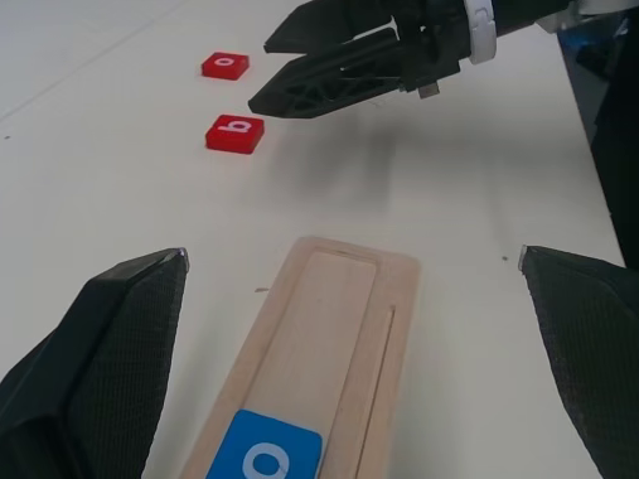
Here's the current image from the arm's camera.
Input: Give me the range from the camera to pixel <468, 40>. I need it in meters. A rough figure will do. Tell me briefly.
Output: It's about 0.22 m away.
Input: How far back from the lens is pixel <275, 339> in meters? A rough figure will do. Tell me briefly.
Output: It's roughly 0.20 m from the lens.
Input: What is the depth value of pixel <459, 51> in meters? A rough figure will do. Tell me briefly.
Output: 0.23 m or so.
Input: Of pixel <308, 346> and pixel <514, 169>, which is a longer way from the camera? Tell me briefly.
Output: Pixel <514, 169> lies farther out.
